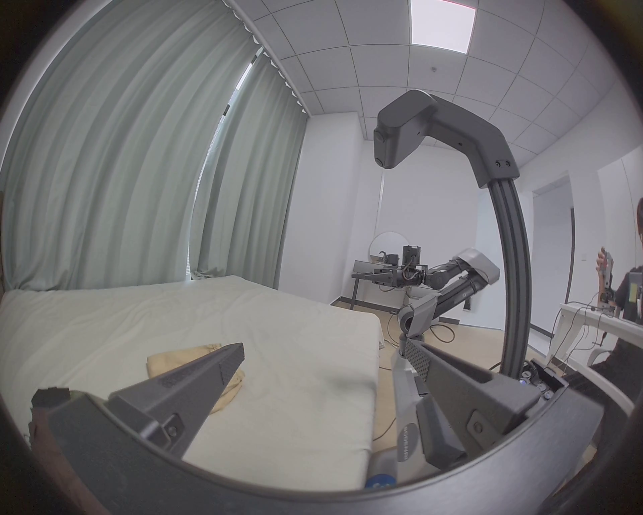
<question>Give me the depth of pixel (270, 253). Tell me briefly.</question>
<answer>2.21 m, roughly.</answer>
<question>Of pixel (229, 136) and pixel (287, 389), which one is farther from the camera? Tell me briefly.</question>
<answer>Pixel (229, 136), by depth.</answer>
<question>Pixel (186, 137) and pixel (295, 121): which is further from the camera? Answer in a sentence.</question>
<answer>It would be pixel (295, 121).</answer>
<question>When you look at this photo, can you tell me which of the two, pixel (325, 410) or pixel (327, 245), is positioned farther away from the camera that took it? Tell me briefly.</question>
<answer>Looks like pixel (327, 245).</answer>
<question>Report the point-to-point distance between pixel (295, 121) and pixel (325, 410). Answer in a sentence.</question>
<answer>It's about 2.95 m.</answer>
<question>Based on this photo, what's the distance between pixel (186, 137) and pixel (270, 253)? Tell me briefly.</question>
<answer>Approximately 1.58 m.</answer>
